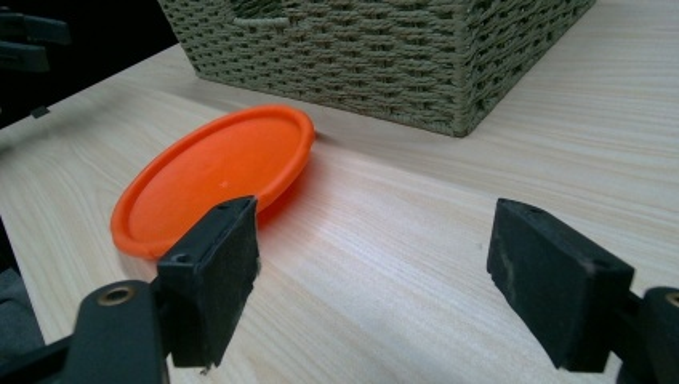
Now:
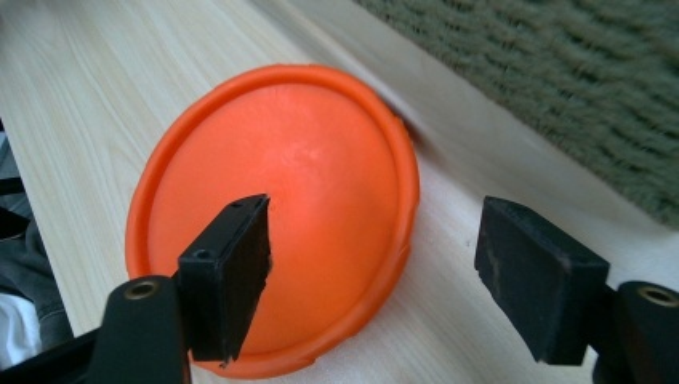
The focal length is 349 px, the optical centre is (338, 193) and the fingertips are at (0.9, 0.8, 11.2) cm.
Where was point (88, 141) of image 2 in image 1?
[78, 191]
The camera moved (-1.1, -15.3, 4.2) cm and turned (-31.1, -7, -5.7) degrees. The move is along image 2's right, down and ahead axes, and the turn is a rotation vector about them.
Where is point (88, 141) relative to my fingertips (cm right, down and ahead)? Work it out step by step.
In image 1: (78, 191)
Lens distortion: small
Without the rotation = (78, 191) rotated by (31.1, 7, 5.7) degrees = (111, -39)
Shift in y = -39 - 141 = -180 px
Pixels from centre = -39 - 193 = -232 px
Depth = (focal length * move down - pixels from centre * move ahead) / shift = (349 * (-15.3) - (-232) * 4.2) / (-180) = (-5339.7 - (-974.4)) / (-180) = -4365.3 / (-180) = 24.3 cm
Right of the camera: about -17.6 cm
Down from the camera: about -3.6 cm
From the fingertips = (right, down, depth) - fingertips = (-17.6, -3.6, 24.3) - (0.9, 0.8, 11.2) = (-18.5, -4.4, 13.1) cm
Would the fingertips close on that exact spot? no
